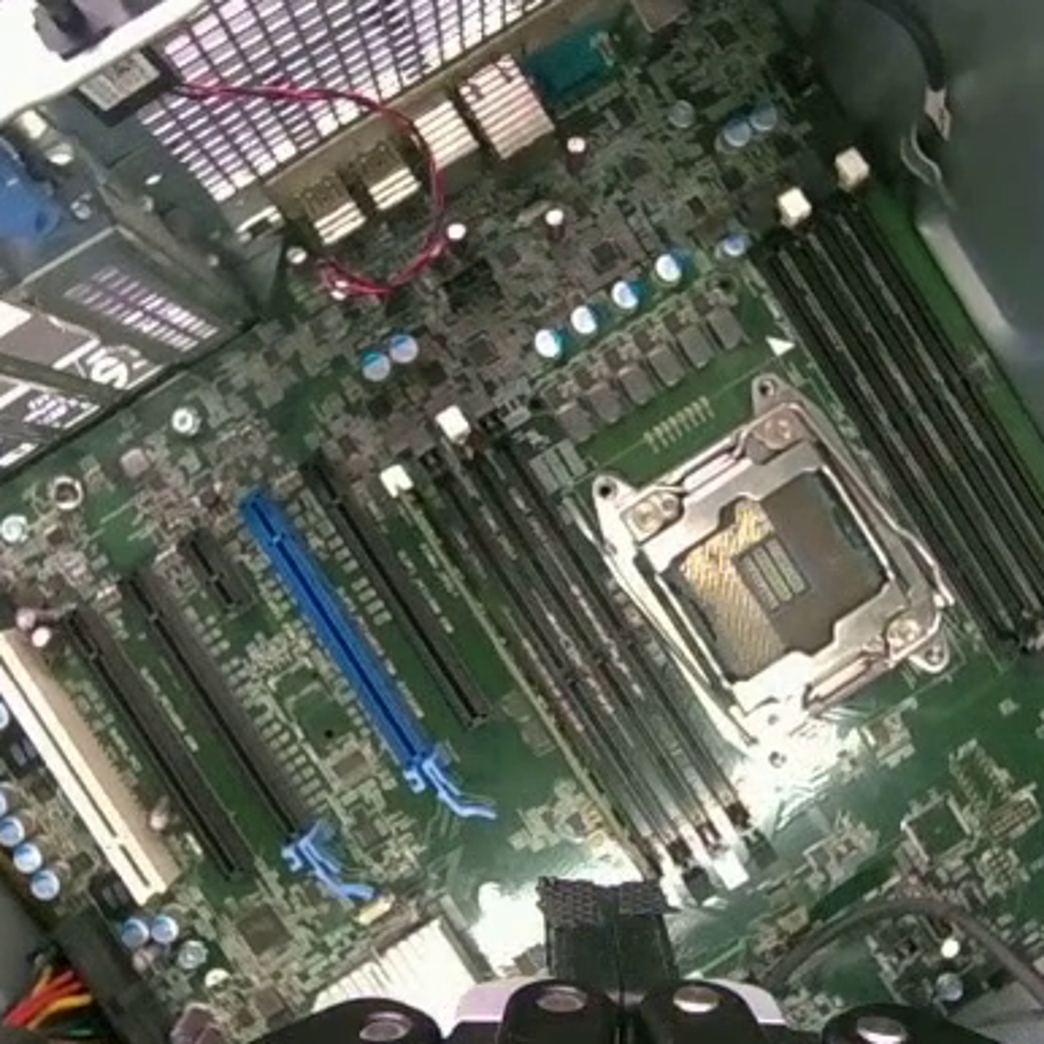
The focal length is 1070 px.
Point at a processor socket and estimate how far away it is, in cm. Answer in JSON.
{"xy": [785, 588], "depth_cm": 31.9}
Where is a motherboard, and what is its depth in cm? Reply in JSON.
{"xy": [653, 547], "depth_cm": 31.2}
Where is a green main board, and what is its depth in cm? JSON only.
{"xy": [929, 785], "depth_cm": 32.2}
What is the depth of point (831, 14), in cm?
28.8
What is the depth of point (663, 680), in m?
0.316
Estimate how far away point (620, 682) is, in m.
0.316
